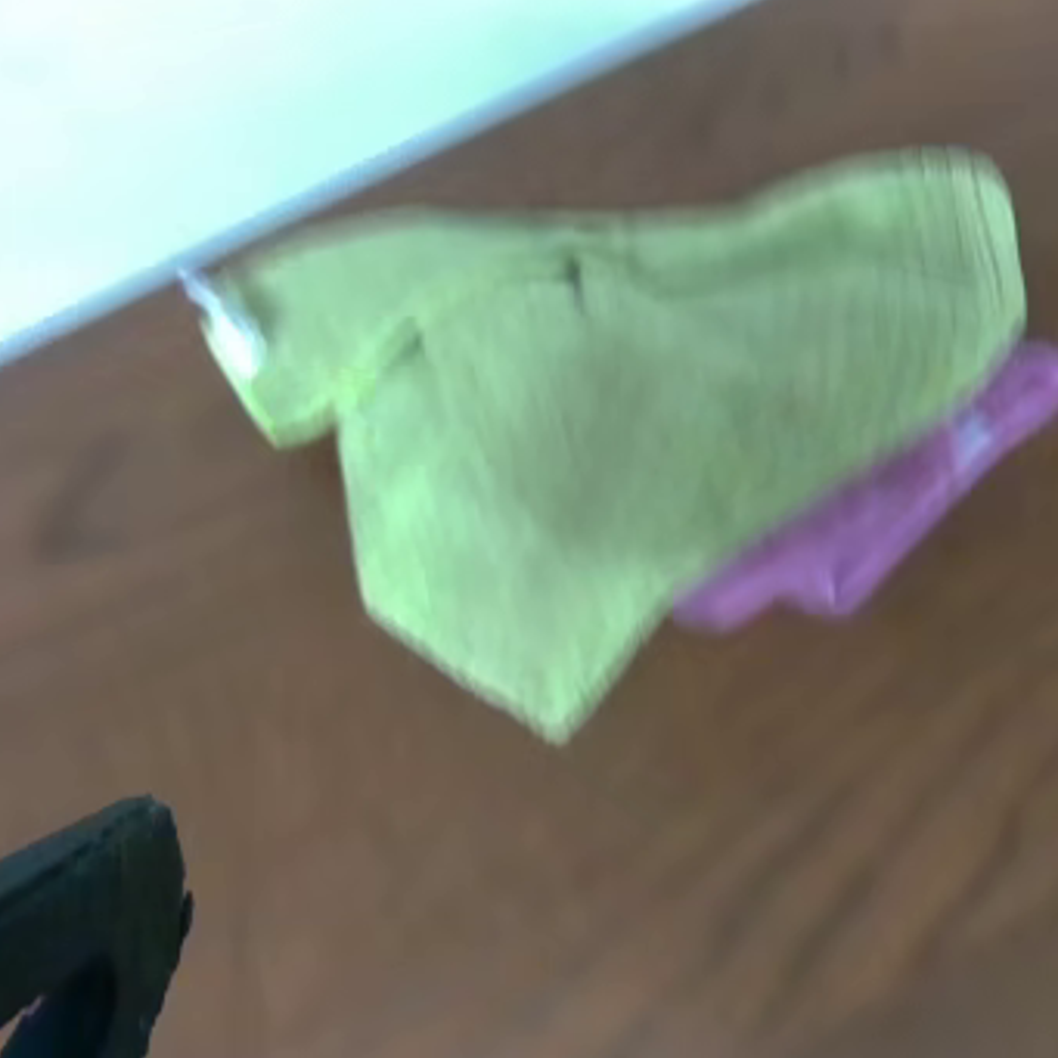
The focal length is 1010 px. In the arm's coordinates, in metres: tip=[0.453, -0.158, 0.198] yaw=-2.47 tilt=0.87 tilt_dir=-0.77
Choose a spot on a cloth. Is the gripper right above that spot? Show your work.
Cloth: pixel (606, 383)
Spot straight below the gripper: (775, 954)
Error right in the picture ≈ -0.040 m
Error up in the picture ≈ 0.154 m
Picture right, in the arm's axes = (cos(yaw), sin(yaw)) = (cos(-2.47), sin(-2.47)) = (-0.783, -0.622)
Picture up, in the arm's axes = (-sin(yaw), cos(yaw)) = (0.622, -0.783)
Move = error right × picture right + error up × picture up = -0.040 × (-0.783, -0.622) + 0.154 × (0.622, -0.783) = (0.127, -0.096) m
Target = tip + move = (0.453, -0.158) + (0.127, -0.096) = (0.580, -0.254) m
Distance to move = √(0.127² + (-0.096)²) = 0.159 m
Lined up (within 0.02 m)? 0.159 ≥ 0.02, so no
